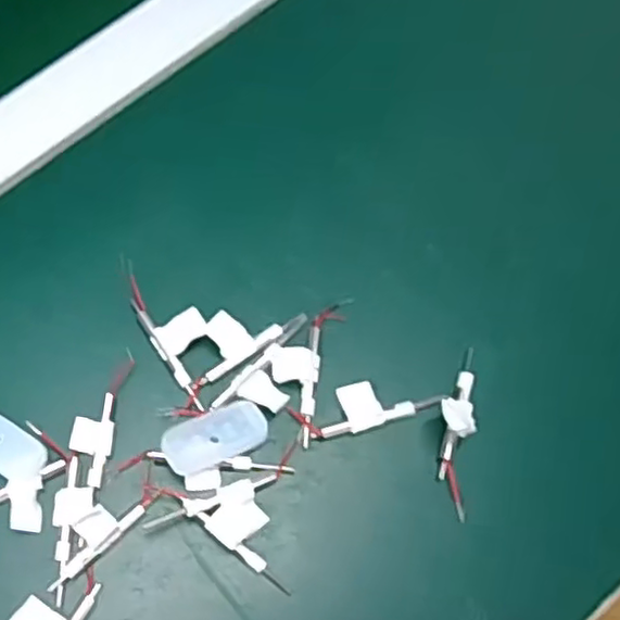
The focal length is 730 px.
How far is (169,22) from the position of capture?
1.266ft

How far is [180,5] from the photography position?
0.391m

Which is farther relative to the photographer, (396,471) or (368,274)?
(368,274)

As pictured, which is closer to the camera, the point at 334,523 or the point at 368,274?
the point at 334,523

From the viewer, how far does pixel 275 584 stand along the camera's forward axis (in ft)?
0.906

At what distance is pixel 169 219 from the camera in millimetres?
340

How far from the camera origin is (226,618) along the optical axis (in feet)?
0.876

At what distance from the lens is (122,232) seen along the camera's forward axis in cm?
33.1

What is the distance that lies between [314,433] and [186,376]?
0.058m

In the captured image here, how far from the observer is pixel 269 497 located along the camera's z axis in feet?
0.955

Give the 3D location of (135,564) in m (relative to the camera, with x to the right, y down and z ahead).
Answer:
(-0.067, 0.098, 0.266)

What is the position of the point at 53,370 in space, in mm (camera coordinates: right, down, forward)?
(-108, 26, 293)

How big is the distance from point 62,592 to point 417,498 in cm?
14.5

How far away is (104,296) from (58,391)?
0.160ft

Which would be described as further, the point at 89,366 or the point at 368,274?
the point at 368,274

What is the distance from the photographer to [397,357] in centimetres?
32.6

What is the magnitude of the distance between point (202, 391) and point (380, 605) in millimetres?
109

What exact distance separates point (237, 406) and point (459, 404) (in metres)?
0.089

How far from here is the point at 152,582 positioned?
266 millimetres

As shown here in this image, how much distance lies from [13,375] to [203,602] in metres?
0.122

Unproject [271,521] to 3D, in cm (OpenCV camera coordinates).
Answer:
(-1.6, 8.5, 28.7)
